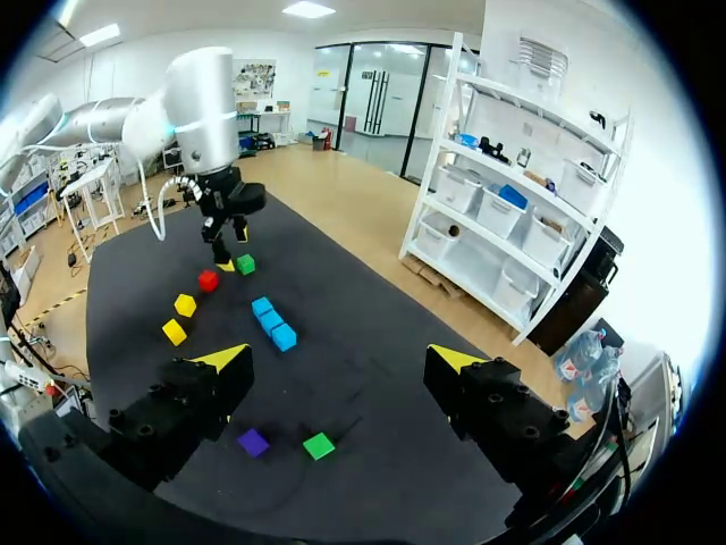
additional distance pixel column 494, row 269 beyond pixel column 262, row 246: 42.3 in
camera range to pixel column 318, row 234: 25.8 in
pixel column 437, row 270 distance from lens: 65.5 in
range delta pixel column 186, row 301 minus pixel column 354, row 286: -5.8 in
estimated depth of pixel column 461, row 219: 53.7 in
